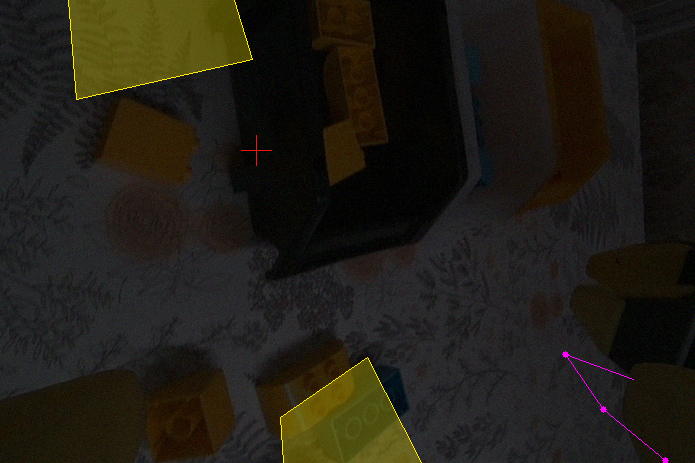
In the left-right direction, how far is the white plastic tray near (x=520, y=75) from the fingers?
114 mm to the right to line up with the white plastic tray near (x=520, y=75).
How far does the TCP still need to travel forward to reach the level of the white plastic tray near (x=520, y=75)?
About 329 mm along the axis.
